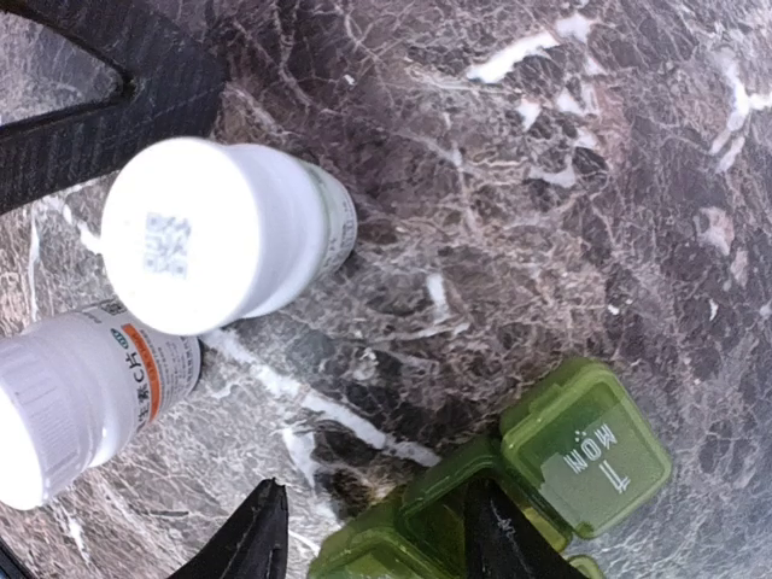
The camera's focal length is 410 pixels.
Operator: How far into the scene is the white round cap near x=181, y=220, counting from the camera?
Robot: Measured from the camera, the white round cap near x=181, y=220 is 2 inches away.
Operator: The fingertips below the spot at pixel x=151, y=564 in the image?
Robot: No.
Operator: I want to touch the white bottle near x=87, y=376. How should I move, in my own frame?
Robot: From the current fingertip position, the white bottle near x=87, y=376 is reached by moving 2 inches left, 2 inches up and 1 inch back.
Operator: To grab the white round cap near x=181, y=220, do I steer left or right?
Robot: Relative to my fingers, the white round cap near x=181, y=220 is on my left.
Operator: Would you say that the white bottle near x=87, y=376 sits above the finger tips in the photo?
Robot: Yes.
